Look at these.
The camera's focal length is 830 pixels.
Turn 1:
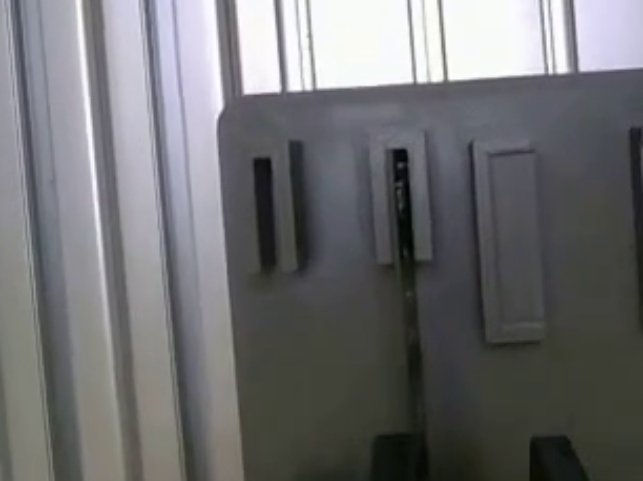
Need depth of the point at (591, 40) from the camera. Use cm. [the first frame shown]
23.9
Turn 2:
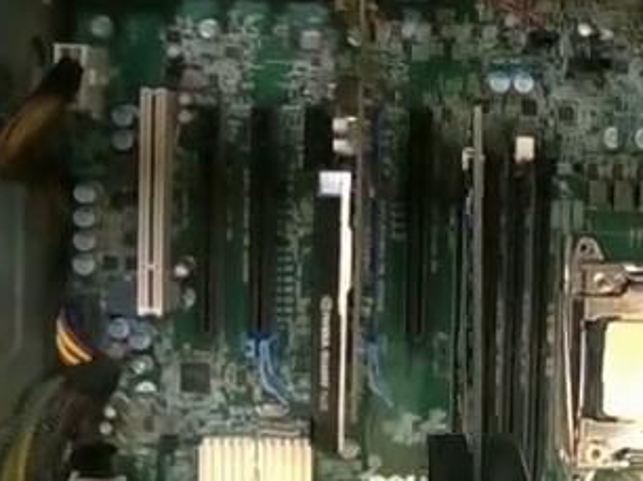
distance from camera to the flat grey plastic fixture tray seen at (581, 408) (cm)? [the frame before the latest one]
23.6
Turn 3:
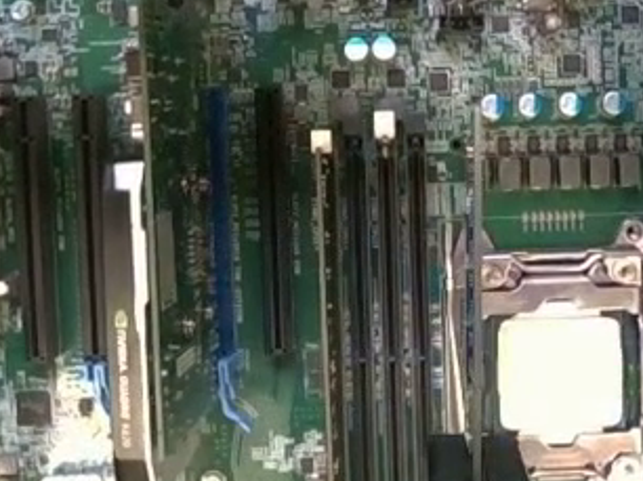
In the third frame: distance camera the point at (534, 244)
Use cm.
28.1
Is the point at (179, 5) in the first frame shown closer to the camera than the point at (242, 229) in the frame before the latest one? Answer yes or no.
yes
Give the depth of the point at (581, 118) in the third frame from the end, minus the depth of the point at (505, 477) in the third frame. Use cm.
10.3
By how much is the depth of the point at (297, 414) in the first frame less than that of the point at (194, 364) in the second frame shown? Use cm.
9.2
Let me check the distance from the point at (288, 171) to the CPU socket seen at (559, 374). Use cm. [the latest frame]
11.6
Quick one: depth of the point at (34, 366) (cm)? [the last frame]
30.0
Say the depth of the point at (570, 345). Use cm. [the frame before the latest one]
32.3
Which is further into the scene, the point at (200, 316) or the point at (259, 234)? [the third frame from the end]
point at (200, 316)
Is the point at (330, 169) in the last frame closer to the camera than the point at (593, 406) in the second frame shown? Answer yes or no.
yes
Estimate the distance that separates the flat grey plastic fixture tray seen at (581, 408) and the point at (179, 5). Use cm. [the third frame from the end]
16.9
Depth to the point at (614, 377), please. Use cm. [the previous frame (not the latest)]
31.9
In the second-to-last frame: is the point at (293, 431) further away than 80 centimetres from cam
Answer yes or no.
no
